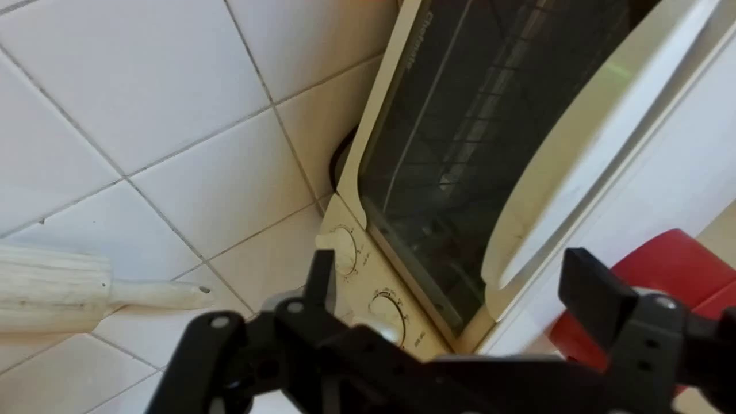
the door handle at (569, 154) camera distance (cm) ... 17
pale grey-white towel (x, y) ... Not in frame
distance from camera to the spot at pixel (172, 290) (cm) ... 34
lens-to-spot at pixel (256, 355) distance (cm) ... 11
